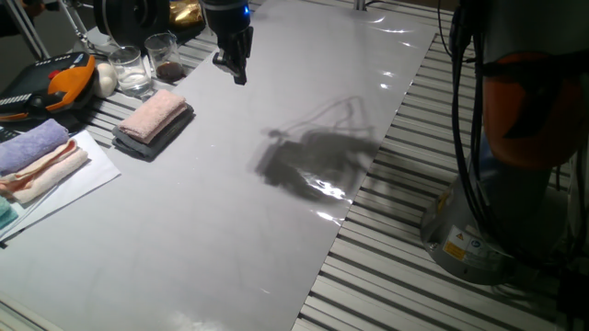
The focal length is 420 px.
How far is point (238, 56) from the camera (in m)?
0.78
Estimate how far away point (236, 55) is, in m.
0.78
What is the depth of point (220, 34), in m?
0.73
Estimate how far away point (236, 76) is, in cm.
81.9
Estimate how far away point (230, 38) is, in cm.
74.5
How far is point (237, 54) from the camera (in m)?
0.78
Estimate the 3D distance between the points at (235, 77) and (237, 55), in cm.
5.6
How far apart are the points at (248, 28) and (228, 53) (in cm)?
8.0
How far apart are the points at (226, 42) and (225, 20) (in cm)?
4.1
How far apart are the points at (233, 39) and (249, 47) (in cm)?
7.2
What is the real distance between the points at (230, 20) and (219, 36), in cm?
3.8
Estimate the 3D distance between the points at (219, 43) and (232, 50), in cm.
2.7
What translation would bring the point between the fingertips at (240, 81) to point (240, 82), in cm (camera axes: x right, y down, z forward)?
0.2, 0.5, -1.6
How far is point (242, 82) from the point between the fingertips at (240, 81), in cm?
1.7
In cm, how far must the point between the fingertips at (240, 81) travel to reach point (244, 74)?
1.9
